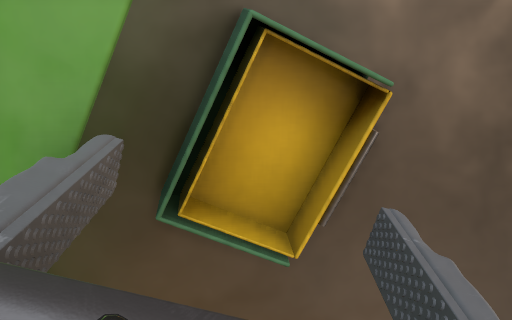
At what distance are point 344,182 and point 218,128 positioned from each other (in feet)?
0.290

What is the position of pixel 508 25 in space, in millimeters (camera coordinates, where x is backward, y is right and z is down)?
(-278, 161, -86)

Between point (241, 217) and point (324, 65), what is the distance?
0.374ft

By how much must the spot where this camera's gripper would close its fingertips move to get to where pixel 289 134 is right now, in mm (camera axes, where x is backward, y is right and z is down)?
(-97, 25, -33)

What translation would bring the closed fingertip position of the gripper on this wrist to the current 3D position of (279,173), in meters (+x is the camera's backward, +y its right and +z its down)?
(-0.105, 0.019, -0.008)

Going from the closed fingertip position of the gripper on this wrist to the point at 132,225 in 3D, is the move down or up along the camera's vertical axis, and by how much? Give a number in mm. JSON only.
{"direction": "down", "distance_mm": 28}

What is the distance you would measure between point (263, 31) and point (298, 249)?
0.137 metres

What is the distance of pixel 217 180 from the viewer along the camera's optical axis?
0.287m

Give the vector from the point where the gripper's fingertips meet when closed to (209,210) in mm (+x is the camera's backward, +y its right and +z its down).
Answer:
(-99, -27, 16)

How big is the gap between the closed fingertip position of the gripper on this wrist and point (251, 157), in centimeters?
10.1

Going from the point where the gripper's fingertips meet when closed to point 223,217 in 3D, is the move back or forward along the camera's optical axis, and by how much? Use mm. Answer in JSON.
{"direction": "forward", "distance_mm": 99}

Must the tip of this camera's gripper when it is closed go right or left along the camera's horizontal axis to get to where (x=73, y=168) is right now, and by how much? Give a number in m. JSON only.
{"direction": "left", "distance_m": 0.054}

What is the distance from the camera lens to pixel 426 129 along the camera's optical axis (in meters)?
0.297

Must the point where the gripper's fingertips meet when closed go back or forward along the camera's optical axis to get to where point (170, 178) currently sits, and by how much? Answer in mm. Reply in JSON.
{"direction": "forward", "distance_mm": 79}

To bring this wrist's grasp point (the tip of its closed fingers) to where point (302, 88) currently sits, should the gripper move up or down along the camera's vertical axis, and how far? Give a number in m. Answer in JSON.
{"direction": "up", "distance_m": 0.061}

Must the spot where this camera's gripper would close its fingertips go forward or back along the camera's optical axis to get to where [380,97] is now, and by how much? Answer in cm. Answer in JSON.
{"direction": "forward", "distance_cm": 7.1}

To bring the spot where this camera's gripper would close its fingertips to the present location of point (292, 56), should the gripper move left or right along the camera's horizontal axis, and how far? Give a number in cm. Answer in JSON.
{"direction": "right", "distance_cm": 2.5}

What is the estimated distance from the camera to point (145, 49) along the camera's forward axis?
10.22 inches

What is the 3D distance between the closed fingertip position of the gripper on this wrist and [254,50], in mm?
89

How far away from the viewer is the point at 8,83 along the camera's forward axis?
0.176 metres
